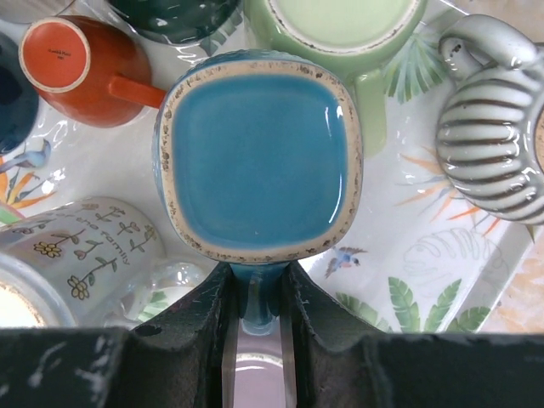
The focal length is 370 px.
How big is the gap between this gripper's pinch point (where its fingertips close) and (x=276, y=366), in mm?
67

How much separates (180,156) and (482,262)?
0.842ft

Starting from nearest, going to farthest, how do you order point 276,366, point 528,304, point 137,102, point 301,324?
point 301,324
point 276,366
point 137,102
point 528,304

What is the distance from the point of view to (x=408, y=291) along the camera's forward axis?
269 mm

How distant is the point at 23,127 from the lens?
0.241 m

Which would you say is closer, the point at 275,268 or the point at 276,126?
the point at 276,126

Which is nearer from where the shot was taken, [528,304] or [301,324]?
[301,324]

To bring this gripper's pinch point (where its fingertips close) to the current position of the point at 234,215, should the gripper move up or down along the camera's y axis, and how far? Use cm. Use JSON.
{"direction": "up", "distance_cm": 1.9}

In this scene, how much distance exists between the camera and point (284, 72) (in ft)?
0.281

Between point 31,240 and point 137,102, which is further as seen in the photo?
point 137,102

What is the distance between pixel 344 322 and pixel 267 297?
0.044m

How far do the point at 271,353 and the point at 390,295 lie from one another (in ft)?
0.410

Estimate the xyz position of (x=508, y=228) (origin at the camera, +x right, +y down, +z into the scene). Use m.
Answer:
(0.170, 0.017, 0.263)

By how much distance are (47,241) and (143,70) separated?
0.123 meters

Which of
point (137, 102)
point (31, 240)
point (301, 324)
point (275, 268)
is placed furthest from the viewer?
point (137, 102)

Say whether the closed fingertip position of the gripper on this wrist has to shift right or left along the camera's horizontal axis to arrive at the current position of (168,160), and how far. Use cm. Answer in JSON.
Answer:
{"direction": "left", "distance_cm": 2.0}

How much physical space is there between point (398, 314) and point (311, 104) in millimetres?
227

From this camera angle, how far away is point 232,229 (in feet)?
0.300

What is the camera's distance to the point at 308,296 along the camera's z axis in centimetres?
9.5

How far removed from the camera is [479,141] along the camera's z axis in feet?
0.636

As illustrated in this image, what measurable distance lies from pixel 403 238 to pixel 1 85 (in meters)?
0.276

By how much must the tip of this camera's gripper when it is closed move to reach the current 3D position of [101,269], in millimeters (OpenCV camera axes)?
(-78, 10, 27)

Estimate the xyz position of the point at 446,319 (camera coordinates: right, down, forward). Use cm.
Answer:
(13.1, 8.6, 27.3)

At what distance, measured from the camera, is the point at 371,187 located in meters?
0.257

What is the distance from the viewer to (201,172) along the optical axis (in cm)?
8.9

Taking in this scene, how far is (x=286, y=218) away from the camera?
0.301 feet

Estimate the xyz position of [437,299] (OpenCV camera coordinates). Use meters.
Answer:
(0.122, 0.071, 0.270)
